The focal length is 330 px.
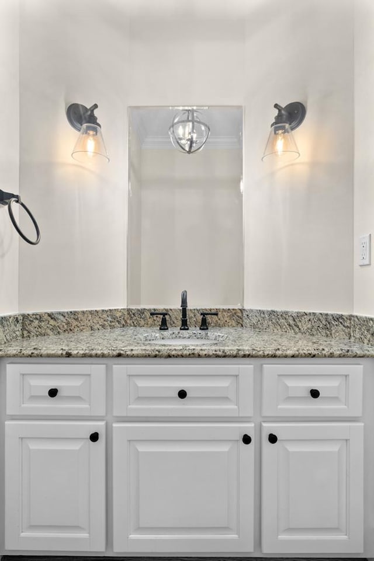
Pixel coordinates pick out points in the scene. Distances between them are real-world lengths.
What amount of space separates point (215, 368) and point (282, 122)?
1.31 m

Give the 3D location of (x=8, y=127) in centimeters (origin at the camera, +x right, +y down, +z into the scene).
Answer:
(-82, -70, 153)

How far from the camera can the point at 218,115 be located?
192cm

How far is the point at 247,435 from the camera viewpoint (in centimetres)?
122

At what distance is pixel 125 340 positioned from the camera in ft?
4.82

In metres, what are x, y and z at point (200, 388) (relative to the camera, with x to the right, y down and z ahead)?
(0.05, 0.40, 1.24)

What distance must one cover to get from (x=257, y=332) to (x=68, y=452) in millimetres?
1001

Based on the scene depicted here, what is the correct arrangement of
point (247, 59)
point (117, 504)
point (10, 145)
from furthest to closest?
point (247, 59), point (10, 145), point (117, 504)

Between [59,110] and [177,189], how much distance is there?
0.72m

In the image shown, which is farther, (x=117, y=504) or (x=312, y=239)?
(x=312, y=239)

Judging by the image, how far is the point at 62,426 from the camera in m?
1.23

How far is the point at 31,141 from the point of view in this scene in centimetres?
163

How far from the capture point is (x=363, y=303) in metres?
1.44

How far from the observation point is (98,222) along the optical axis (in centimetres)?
183

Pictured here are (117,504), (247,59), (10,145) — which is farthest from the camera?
(247,59)

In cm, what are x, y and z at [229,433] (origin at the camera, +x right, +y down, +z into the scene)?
(16, 56, 122)

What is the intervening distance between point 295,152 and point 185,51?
88 centimetres

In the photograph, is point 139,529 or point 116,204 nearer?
point 139,529

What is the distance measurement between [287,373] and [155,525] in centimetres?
74

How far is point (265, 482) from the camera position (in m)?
1.22

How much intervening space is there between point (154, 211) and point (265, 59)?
3.34 feet

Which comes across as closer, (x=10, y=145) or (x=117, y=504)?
(x=117, y=504)

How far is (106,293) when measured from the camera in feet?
6.07
